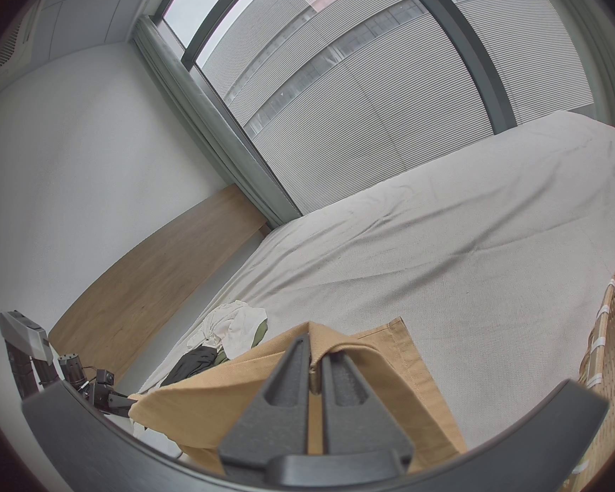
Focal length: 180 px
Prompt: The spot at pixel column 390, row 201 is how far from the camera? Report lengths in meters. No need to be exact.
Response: 0.61 m.

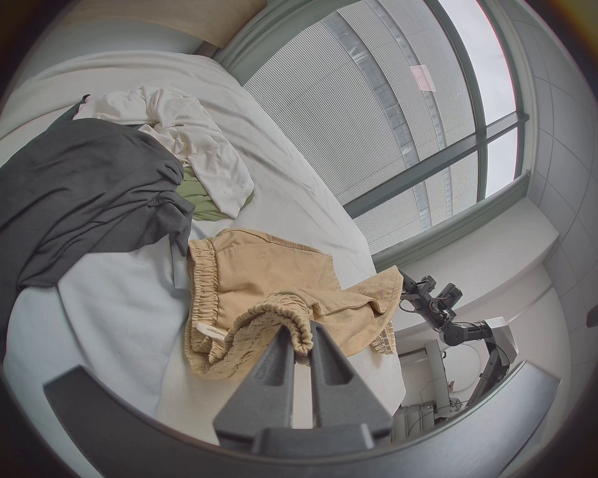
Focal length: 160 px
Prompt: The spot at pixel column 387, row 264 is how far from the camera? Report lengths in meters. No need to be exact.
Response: 1.84 m.

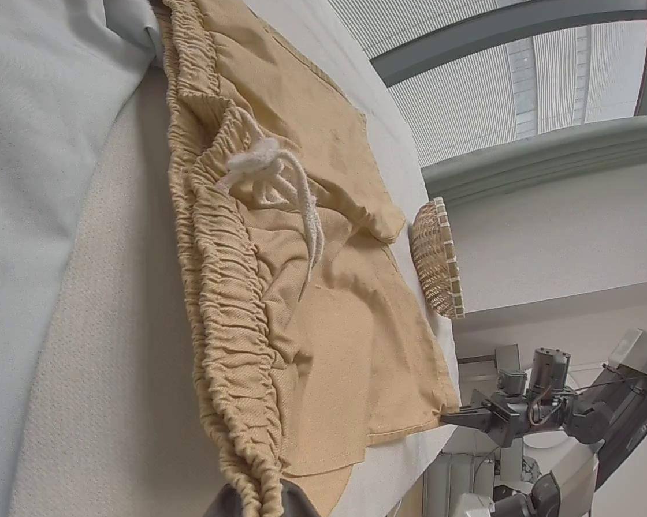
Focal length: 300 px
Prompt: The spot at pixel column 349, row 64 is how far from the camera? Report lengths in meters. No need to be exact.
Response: 0.70 m.

